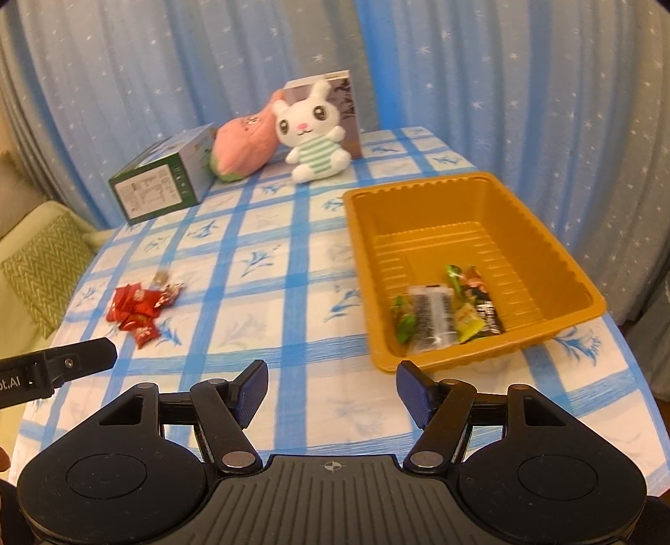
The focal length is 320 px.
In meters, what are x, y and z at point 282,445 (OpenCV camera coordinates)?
(-0.045, 0.148, 0.246)

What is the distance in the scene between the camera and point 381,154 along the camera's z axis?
659 mm

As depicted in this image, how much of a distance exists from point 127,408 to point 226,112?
3.246 feet

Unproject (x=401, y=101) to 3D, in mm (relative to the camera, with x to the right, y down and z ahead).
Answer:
(179, -465, 776)

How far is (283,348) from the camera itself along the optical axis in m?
0.326

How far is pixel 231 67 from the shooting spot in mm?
749

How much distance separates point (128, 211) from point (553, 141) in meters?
1.135

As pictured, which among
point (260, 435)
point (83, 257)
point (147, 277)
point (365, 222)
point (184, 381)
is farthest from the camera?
point (83, 257)

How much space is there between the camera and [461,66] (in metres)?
0.643

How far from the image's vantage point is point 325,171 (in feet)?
1.906

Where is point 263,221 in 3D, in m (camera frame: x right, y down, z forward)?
(-0.118, -0.086, 0.524)

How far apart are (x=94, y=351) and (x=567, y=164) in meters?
1.102

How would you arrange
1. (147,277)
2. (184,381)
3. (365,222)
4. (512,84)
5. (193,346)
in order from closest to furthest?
(184,381) → (193,346) → (365,222) → (147,277) → (512,84)

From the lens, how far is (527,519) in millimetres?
34

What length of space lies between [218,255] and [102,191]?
1.141 m

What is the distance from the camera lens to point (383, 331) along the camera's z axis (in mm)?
243

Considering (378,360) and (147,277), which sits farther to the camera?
(147,277)

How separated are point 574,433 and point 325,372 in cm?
25.9

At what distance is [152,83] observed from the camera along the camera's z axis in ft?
2.507

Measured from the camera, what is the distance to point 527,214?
320 mm

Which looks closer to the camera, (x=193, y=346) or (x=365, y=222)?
(x=193, y=346)

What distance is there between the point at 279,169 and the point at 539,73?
715mm

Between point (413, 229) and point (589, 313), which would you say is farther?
point (413, 229)
